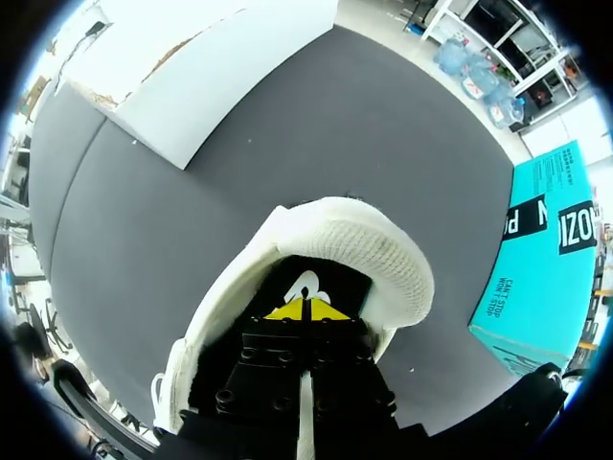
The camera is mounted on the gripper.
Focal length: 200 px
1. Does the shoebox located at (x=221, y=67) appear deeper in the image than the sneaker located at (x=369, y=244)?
yes
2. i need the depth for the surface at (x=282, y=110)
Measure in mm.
Measured from the camera, the surface at (x=282, y=110) is 168 millimetres away.
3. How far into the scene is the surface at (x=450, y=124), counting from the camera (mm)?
The camera is separated from the surface at (x=450, y=124) by 188 millimetres.
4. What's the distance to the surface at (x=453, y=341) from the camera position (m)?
From the viewpoint of this photo, the surface at (x=453, y=341) is 0.160 metres away.
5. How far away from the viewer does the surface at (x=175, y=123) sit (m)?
Measured from the camera, the surface at (x=175, y=123) is 0.154 metres away.
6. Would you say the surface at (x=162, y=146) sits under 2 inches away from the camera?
no
